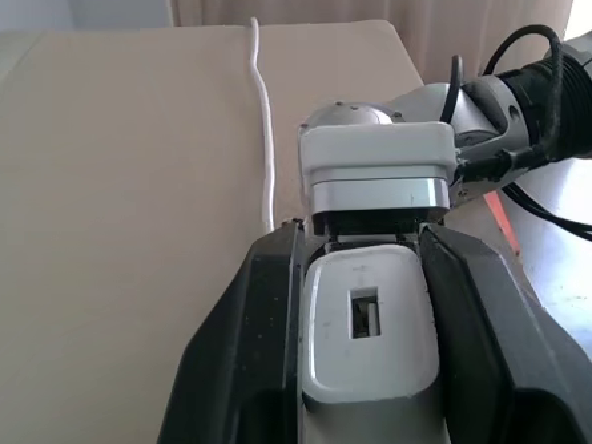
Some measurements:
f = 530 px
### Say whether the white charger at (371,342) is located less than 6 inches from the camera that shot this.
yes

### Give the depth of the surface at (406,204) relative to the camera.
about 133 millimeters

